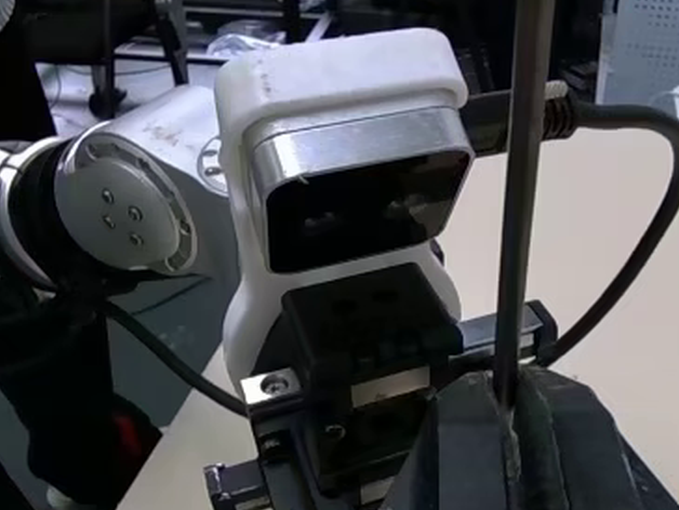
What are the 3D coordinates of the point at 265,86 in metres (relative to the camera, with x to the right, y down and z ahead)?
(-0.013, -0.029, 0.134)

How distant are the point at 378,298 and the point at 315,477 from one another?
43 millimetres

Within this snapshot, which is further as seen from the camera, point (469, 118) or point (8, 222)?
point (8, 222)

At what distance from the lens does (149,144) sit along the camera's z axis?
254 millimetres

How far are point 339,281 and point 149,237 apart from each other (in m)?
0.118

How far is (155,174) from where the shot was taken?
0.830 ft

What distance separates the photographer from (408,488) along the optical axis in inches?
2.82

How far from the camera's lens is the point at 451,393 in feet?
0.270

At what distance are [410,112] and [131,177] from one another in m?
0.146

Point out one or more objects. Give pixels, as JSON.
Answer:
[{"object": "rod", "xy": [529, 121]}]

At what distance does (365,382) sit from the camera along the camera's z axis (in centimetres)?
15.7

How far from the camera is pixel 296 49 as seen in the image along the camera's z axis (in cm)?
14.0

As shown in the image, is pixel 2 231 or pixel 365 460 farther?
pixel 2 231

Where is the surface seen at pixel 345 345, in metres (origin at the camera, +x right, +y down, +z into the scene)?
(0.001, 0.020, 0.159)

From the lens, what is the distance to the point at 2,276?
0.314 m

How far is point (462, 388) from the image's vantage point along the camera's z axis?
0.273 ft
